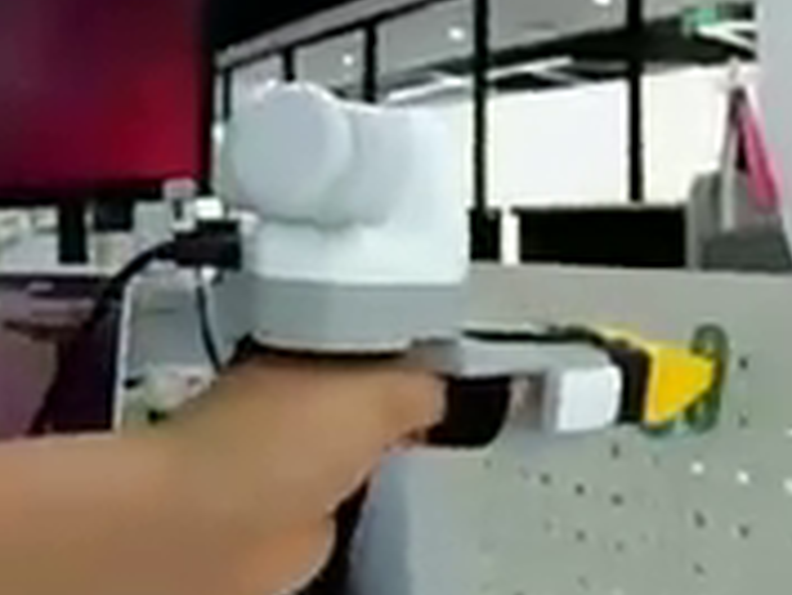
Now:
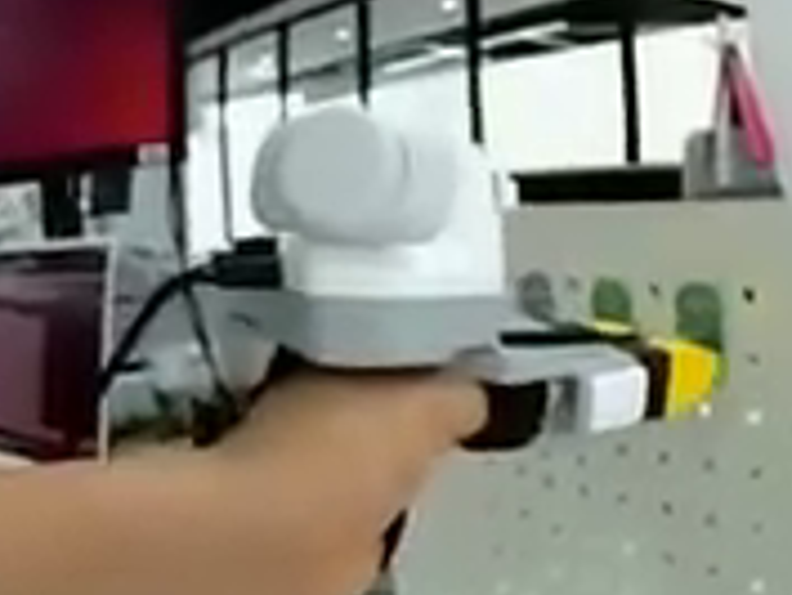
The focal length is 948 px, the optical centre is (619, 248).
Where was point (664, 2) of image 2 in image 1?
[673, 41]
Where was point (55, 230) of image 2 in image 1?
[71, 255]
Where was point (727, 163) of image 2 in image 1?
[731, 207]
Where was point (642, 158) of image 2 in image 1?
[645, 198]
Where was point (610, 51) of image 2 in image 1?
[617, 88]
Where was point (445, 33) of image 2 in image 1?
[451, 63]
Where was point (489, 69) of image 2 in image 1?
[495, 100]
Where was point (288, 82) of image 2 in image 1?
hidden
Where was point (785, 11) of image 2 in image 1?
out of view
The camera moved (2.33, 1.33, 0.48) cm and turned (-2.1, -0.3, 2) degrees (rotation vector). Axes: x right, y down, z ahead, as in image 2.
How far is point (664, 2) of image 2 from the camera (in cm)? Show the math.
Same point in image 1: (673, 41)
Lens distortion: small
Without the rotation = (673, 41) rotated by (2.1, 0.3, -2) degrees = (671, 2)
Disparity in x = 671 − 664 = 7 px, too small to triangulate
Depth ≈ 404.0 cm
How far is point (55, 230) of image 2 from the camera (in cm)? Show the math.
Same point in image 1: (71, 255)
Lens distortion: too large to triangulate
Depth ≈ 85.7 cm
